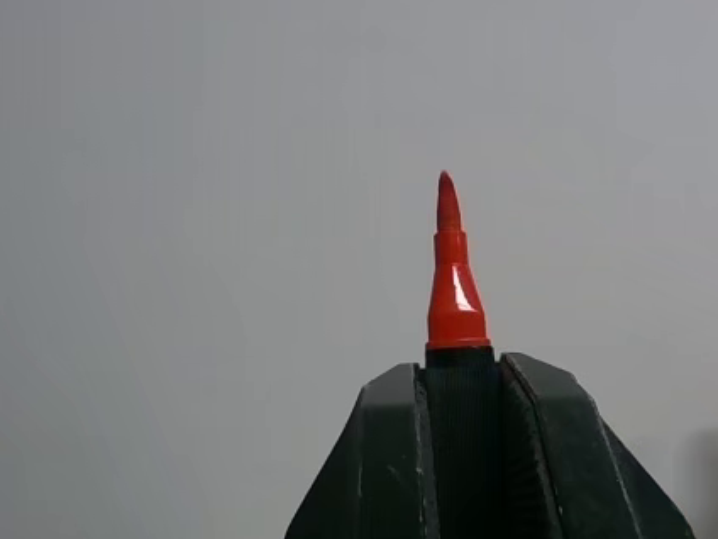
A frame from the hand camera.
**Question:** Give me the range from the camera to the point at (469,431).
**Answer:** 3 in

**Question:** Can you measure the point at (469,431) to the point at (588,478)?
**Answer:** 1 in

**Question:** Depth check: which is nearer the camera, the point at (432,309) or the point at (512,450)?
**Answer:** the point at (512,450)

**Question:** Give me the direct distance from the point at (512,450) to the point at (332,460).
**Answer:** 1 in

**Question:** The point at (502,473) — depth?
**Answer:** 3 in

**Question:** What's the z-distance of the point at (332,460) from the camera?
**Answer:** 3 in

